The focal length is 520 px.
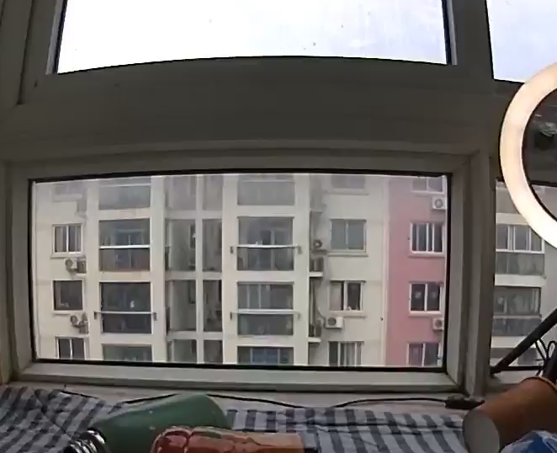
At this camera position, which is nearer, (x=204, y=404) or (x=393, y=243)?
(x=204, y=404)

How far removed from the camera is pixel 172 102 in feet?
2.301

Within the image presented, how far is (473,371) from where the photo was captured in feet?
2.227

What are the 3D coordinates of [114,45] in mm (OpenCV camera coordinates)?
(-248, -286, 740)

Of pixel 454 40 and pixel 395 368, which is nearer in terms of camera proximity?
pixel 454 40

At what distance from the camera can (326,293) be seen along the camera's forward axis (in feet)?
2.484

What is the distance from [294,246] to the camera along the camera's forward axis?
2.491 feet

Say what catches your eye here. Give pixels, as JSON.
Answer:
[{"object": "green flask", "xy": [147, 445]}]

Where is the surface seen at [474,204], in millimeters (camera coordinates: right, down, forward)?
(273, -37, 692)

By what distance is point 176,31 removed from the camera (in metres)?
0.736

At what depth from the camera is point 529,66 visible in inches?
28.78

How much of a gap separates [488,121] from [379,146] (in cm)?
16.3

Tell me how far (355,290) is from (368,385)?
0.142 metres

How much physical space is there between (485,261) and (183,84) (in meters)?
0.487

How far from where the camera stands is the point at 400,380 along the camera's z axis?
698 millimetres

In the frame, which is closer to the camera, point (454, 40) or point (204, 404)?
point (204, 404)

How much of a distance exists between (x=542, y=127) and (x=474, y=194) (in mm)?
137

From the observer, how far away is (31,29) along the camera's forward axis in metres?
0.720
